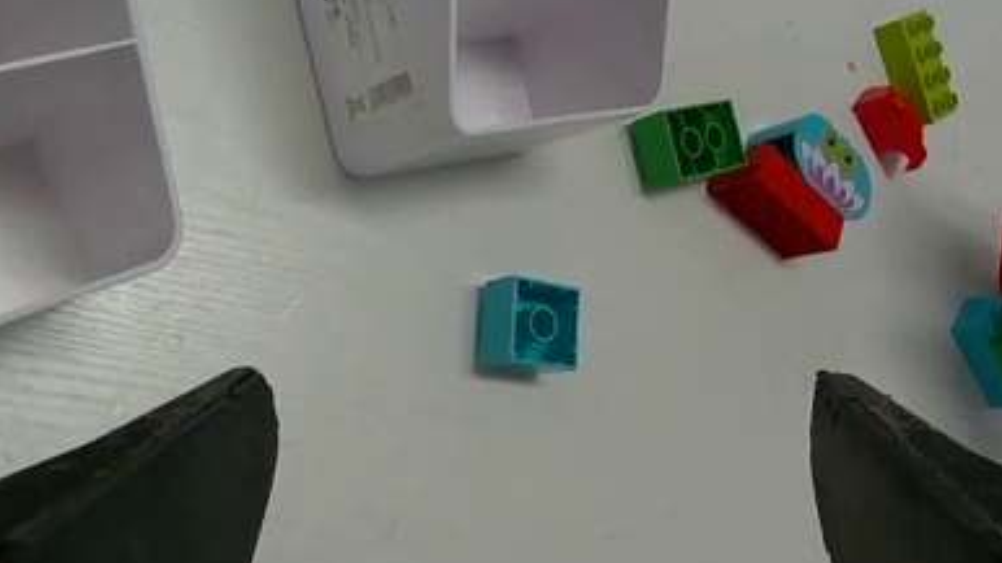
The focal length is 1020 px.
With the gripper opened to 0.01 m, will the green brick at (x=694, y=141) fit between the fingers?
no

